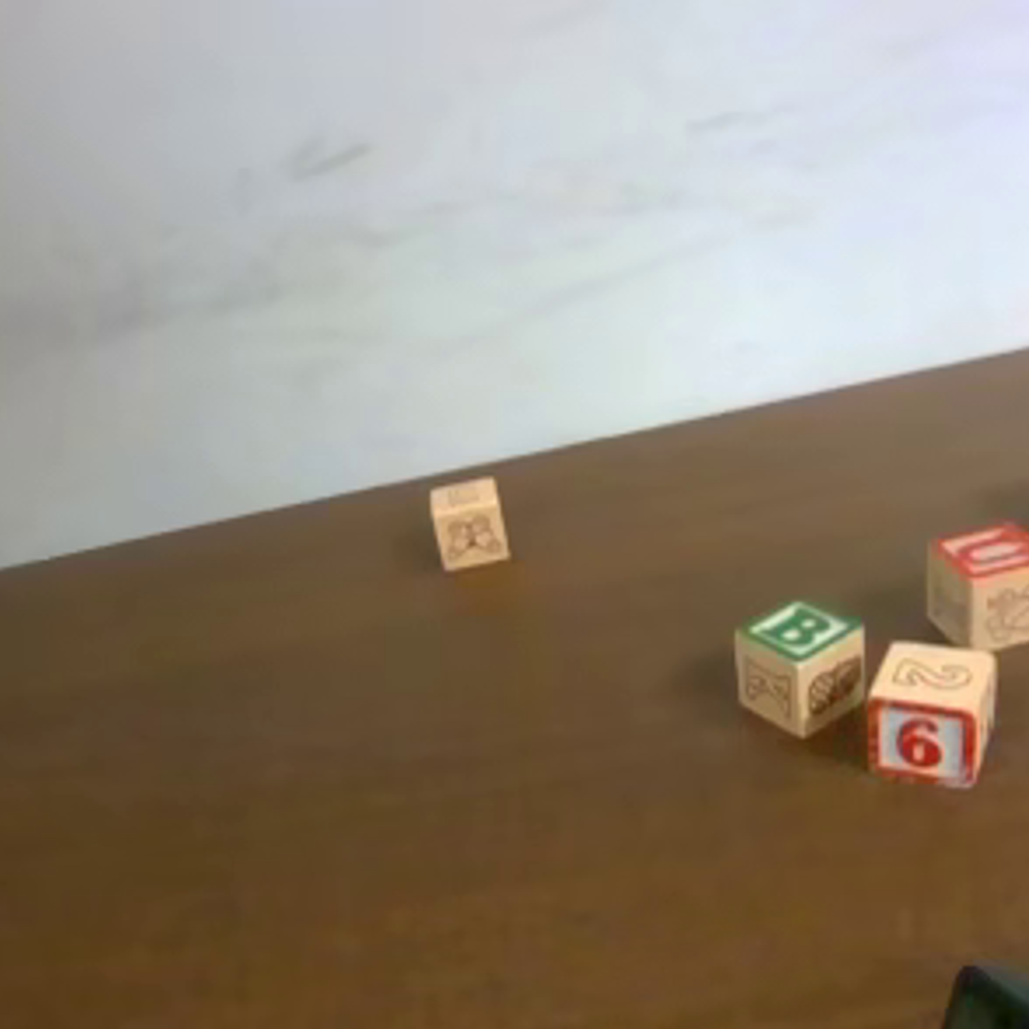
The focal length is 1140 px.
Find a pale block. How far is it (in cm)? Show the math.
Pixel: (932, 694)
Edge pixels: (923, 783), (938, 647)
Apparent size = √((938 - 923)² + (783 - 647)²) = 137 px
Actual size ≈ 4.1 cm
Depth = focal length · actual size / apparent size = 1140 · 4.1 / 137 = 34.1 cm
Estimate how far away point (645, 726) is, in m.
0.396
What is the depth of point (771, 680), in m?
0.373
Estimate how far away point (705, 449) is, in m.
0.578
